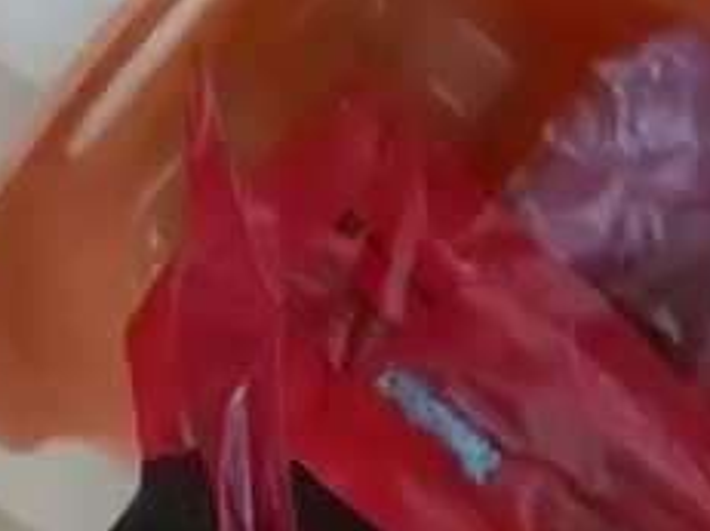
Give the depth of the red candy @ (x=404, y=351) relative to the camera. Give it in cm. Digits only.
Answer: 16
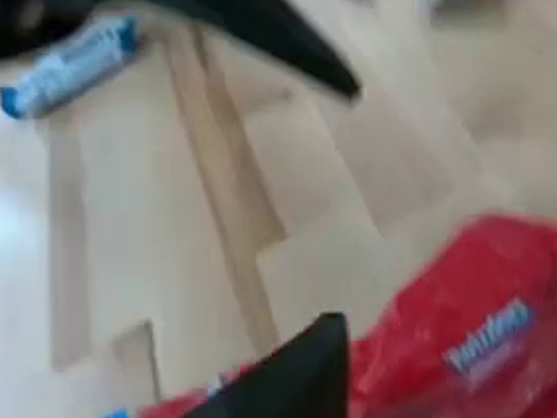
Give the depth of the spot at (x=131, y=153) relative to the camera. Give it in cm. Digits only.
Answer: 31
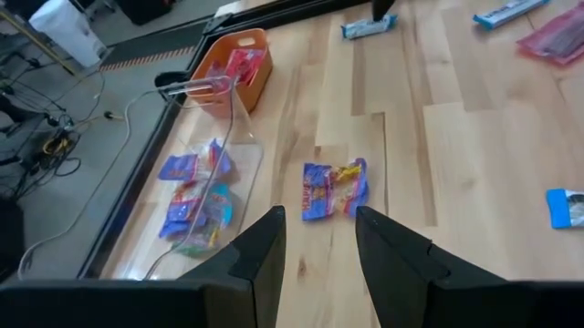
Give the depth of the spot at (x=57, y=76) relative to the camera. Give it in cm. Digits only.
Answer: 357
